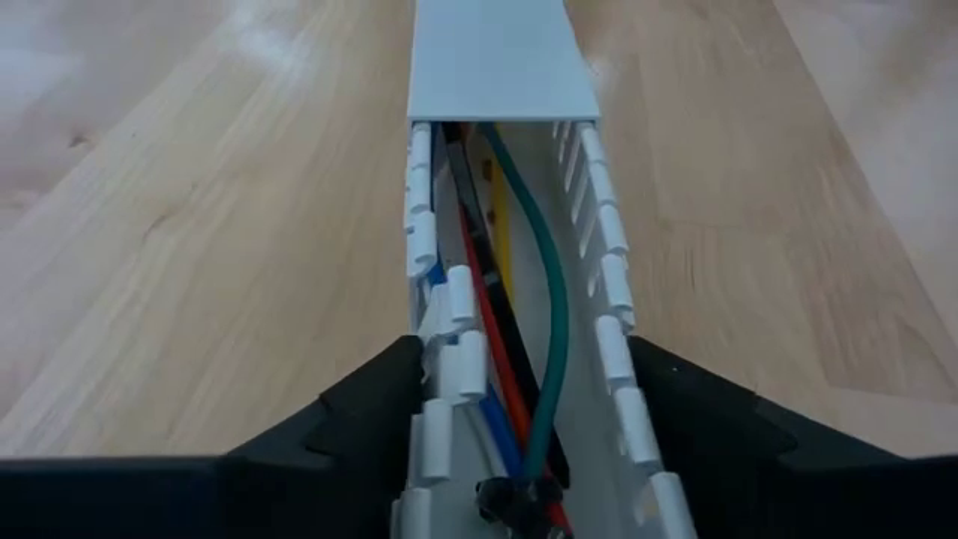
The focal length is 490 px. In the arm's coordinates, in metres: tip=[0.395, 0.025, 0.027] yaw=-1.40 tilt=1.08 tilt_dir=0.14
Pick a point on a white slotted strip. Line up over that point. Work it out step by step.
White slotted strip: at (615, 355)
Where the gripper would land: (522, 380)
Error right in the image ≈ 0.014 m
Error up in the image ≈ -0.011 m (measured parallel to the ground, though from here the point appears above the landing spot)
Image right, in the arm's axes = (cos(yaw), sin(yaw)) = (cos(-1.40), sin(-1.40)) = (0.170, -0.985)
Image up, in the arm's axes = (-sin(yaw), cos(yaw)) = (0.985, 0.170)
Move = error right × image right + error up × image up = 0.014 × (0.170, -0.985) + (-0.011) × (0.985, 0.170) = (-0.008, -0.016) m
New position = tip + move = (0.395, 0.025) + (-0.008, -0.016) = (0.387, 0.009) m
Length of the move = √((-0.008)² + (-0.016)²) = 0.018 m
Lined up before moving (within 0.02 m)? 0.018 < 0.02, so yes
